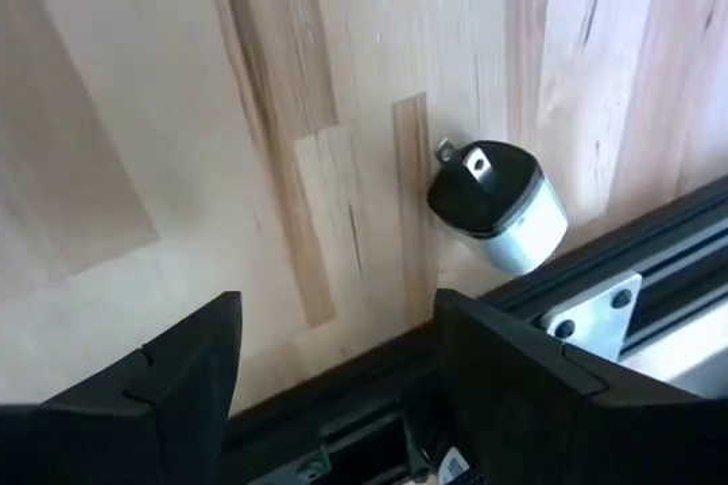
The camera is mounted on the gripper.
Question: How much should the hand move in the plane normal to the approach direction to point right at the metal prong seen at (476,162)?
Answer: Right: 0.038 meters, then up: 0.032 meters.

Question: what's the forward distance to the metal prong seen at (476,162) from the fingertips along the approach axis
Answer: Approximately 0.029 meters.

